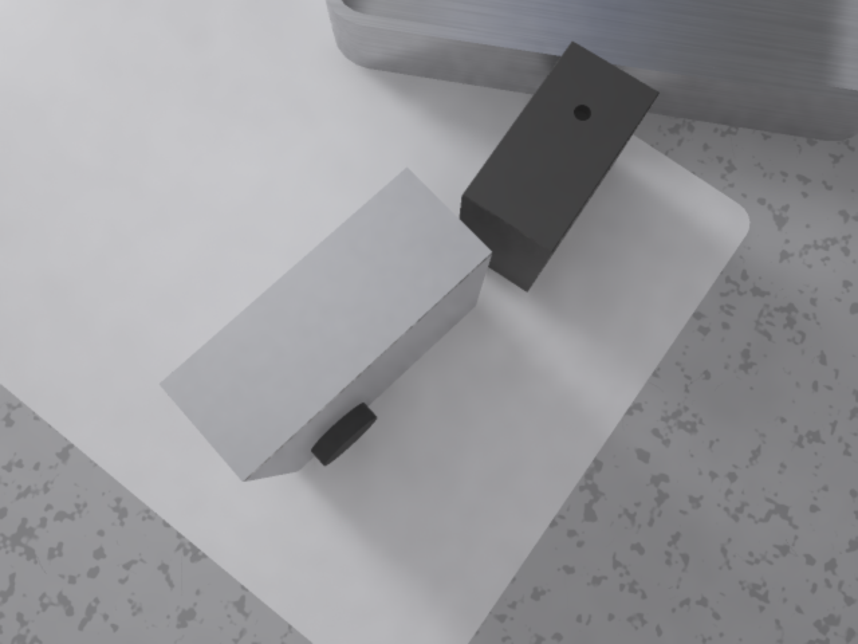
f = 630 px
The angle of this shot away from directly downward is 11 deg.
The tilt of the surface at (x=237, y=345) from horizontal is 0 deg.
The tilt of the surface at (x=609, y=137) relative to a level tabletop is 0 deg.
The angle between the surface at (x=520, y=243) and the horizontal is 90 deg.
